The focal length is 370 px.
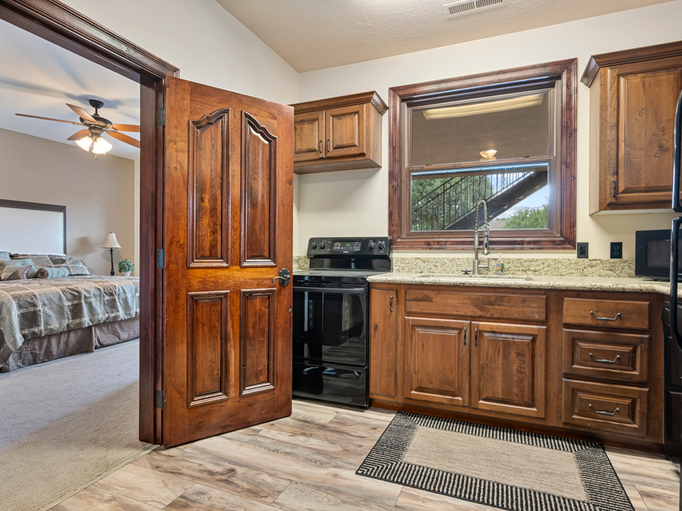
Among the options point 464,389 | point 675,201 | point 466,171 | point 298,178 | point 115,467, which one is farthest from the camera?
point 298,178

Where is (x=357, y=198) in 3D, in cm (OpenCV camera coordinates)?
(15, -51, 328)

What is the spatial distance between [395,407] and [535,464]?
0.92 meters

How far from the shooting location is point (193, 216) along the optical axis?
6.94 feet

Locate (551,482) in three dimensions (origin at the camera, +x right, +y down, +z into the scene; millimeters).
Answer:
(984, 1064, 1693)

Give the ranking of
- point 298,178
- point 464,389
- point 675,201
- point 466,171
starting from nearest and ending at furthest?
point 675,201 < point 464,389 < point 466,171 < point 298,178

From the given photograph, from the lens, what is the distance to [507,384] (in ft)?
7.15

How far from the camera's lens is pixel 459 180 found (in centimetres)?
304

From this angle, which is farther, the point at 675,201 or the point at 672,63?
the point at 672,63

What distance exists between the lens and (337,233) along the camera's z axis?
3.36 meters

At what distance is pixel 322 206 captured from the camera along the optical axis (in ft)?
11.3

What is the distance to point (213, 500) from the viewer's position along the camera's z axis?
161 cm

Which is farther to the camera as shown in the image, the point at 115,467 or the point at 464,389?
the point at 464,389

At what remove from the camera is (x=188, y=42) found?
2315 millimetres

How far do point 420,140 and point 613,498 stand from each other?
2634mm

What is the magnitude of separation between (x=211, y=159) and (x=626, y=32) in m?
2.91

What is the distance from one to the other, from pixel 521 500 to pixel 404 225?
6.76 feet

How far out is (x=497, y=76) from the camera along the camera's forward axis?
2.82 meters

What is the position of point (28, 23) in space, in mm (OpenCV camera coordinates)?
(-1299, -970, 1595)

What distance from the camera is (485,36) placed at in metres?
2.83

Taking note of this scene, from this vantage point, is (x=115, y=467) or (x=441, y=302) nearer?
(x=115, y=467)

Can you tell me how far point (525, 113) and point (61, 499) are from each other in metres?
3.62

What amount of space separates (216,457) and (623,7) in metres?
3.79
